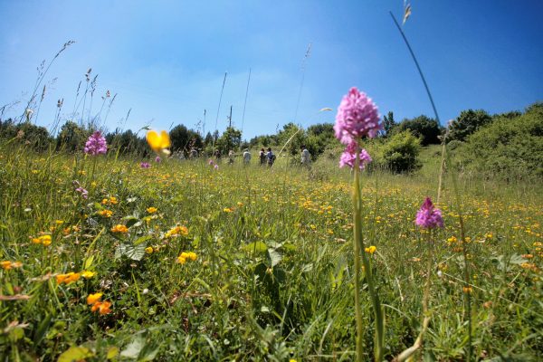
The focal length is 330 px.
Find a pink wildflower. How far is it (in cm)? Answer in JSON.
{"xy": [357, 118], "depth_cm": 29.7}
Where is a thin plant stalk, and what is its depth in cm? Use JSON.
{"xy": [457, 199], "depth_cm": 30.1}
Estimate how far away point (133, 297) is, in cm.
35.7
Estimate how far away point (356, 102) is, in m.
0.298
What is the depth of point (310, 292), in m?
0.359
